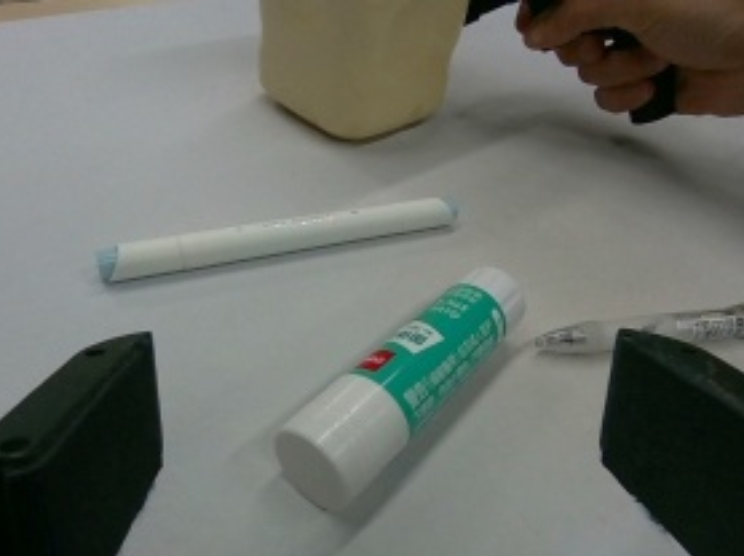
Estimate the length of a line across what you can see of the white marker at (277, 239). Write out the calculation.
True size ~ 14.3 cm
Endpoints: (101, 266), (455, 212)
Size in the image = sqrt((455 - 101)**2 + (266 - 212)**2) = 358 px
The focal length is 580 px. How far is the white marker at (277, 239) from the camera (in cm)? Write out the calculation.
Distance from the camera = focal length * true size / size in the image = 580 * 14.3 / 358 = 23.2 cm
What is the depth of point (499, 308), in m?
0.19
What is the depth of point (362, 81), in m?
0.26
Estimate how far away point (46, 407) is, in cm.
7.1
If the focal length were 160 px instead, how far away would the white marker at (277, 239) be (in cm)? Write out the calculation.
Distance from the camera = focal length * true size / size in the image = 160 * 14.3 / 358 = 6.4 cm
